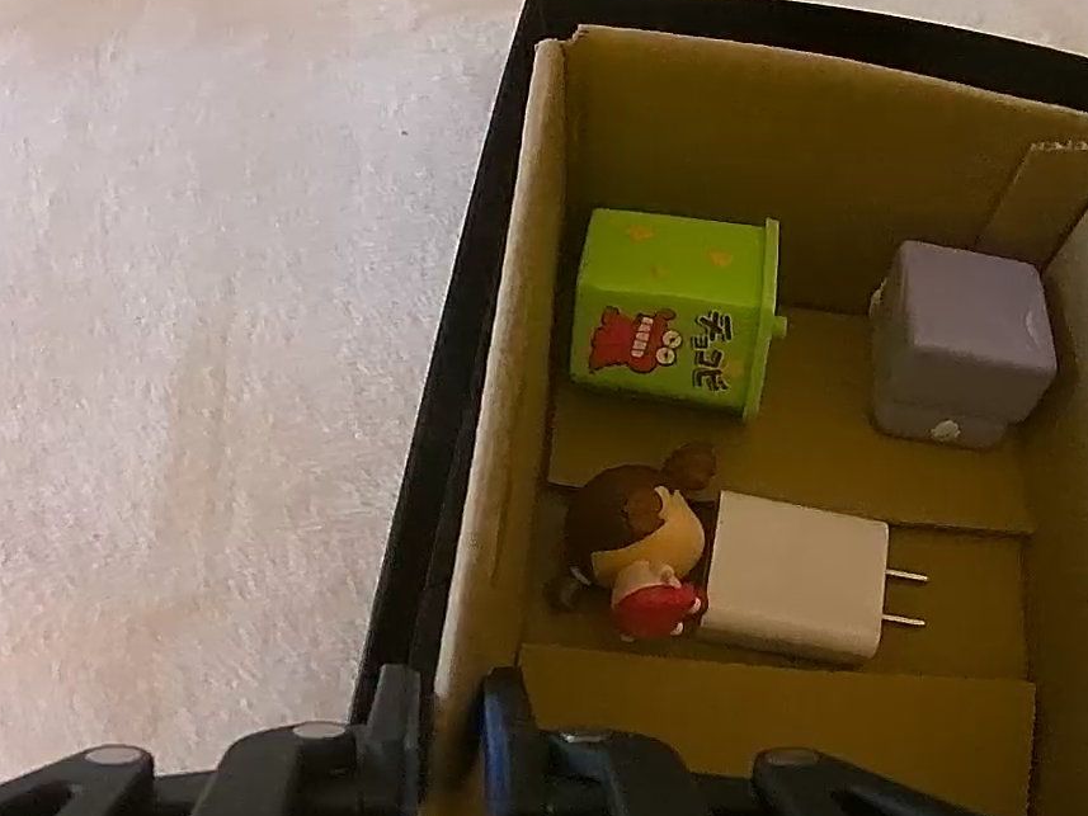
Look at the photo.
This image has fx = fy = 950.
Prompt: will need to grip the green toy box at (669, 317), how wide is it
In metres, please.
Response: 0.049 metres

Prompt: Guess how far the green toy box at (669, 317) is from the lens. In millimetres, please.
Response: 218 millimetres

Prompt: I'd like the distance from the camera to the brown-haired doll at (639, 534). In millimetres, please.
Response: 218 millimetres

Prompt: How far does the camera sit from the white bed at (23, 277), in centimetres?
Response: 32.1 centimetres

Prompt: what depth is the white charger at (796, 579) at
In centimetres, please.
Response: 21.7 centimetres

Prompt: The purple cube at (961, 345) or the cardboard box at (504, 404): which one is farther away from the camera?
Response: the purple cube

